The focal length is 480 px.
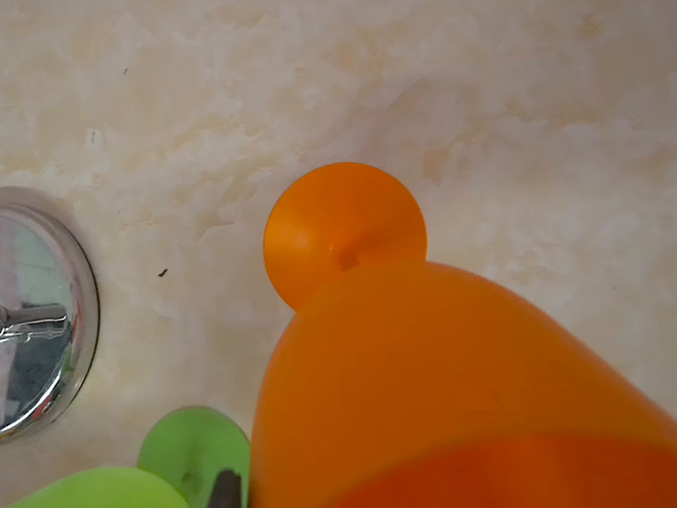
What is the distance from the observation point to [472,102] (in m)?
0.304

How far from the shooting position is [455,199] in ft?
0.981

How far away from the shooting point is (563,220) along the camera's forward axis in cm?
29.8

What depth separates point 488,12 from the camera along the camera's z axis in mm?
309

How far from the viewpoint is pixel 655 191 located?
11.81 inches

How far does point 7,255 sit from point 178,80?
15.5 centimetres

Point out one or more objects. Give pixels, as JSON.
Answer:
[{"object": "orange wine glass", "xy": [491, 388]}]

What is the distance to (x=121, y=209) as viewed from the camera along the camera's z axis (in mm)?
297

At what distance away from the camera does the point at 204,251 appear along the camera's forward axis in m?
0.295

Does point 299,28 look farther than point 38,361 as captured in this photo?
Yes

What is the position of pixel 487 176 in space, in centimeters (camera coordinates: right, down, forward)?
(8.2, -4.3, 30.0)

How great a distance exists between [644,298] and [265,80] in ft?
0.791

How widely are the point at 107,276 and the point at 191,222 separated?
65 mm

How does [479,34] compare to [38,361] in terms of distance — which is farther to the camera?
[479,34]

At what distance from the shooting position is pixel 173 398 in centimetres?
28.8

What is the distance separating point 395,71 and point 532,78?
0.078 meters

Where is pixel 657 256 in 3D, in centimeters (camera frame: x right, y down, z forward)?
(16.4, -0.1, 29.7)
